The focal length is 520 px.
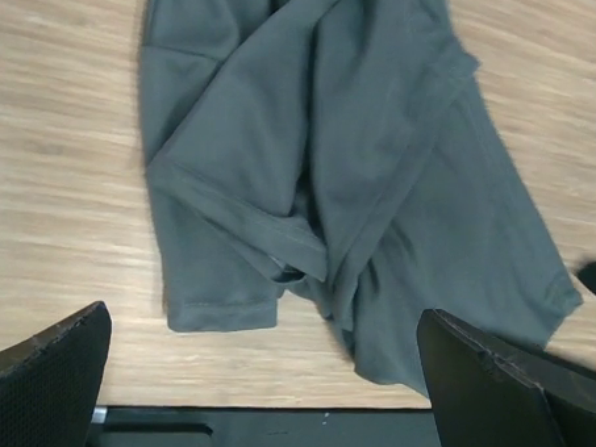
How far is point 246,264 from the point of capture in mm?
294

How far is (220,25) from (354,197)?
11.8 centimetres

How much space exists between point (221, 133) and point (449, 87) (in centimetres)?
15.9

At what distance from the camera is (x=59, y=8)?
26.4cm

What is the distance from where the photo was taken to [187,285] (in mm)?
295

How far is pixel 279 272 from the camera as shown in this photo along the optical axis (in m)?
0.298

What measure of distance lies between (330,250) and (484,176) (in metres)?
0.144

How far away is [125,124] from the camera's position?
0.286 m

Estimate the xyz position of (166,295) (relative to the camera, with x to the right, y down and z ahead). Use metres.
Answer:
(-0.081, 0.044, 0.314)

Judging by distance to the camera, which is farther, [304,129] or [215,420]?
[215,420]

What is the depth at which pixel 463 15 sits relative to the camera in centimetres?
34.6

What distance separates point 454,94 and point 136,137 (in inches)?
8.02

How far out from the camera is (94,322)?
13.0cm

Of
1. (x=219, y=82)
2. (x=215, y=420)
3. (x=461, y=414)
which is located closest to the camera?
(x=461, y=414)

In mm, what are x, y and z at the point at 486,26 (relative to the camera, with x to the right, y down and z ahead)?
(125, -131, 354)

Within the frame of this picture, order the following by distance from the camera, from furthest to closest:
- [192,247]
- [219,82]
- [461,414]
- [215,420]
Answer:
1. [215,420]
2. [192,247]
3. [219,82]
4. [461,414]

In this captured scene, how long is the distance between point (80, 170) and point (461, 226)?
255mm

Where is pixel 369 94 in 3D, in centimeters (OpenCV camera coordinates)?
(4.0, -7.3, 29.6)

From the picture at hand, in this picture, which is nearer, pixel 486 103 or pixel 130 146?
pixel 130 146

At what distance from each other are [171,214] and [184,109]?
0.192 feet

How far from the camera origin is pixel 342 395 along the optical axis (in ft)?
1.233

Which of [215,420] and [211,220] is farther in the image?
[215,420]

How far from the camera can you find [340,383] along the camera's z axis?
1.222 ft
